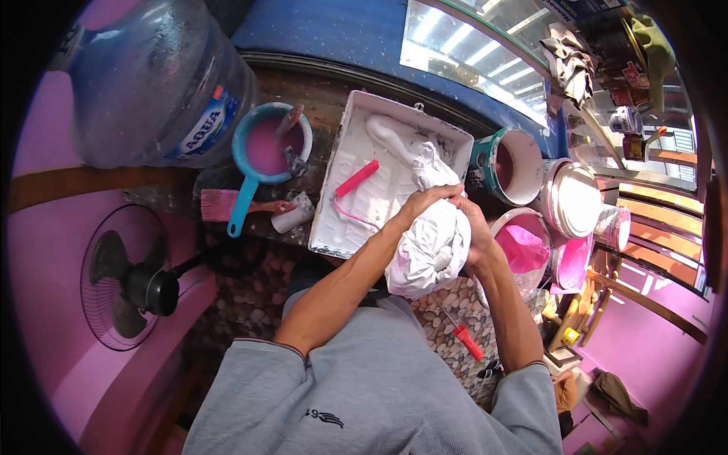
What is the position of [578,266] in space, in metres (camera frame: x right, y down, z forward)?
(0.648, 0.102, 0.480)

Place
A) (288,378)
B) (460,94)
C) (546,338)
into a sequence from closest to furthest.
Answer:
(288,378), (460,94), (546,338)

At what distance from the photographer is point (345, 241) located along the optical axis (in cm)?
49.4

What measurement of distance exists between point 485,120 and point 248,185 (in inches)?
21.11

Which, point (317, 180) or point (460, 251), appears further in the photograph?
point (317, 180)

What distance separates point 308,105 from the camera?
453 millimetres

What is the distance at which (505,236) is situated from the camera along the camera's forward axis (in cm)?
46.7

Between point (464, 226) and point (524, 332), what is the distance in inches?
7.42

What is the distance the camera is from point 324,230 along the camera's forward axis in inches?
19.14

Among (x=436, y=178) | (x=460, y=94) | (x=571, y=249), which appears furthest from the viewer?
(x=571, y=249)

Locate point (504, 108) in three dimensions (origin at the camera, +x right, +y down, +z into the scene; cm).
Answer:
(36.8, -33.0, 47.1)

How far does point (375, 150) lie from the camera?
19.12 inches

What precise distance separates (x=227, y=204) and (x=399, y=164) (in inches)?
14.79

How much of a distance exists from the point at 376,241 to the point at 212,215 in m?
0.341

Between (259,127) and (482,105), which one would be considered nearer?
(259,127)

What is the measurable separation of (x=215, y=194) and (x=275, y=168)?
134 millimetres

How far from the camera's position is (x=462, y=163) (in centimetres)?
48.0

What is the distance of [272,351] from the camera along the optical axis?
0.748 ft

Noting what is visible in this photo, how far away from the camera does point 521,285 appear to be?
0.498m

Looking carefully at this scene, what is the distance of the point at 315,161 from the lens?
48.8 cm

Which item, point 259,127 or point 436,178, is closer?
point 436,178

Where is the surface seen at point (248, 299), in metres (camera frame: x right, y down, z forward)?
(-0.726, 0.413, 1.283)

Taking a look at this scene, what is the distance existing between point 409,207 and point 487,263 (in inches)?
5.53
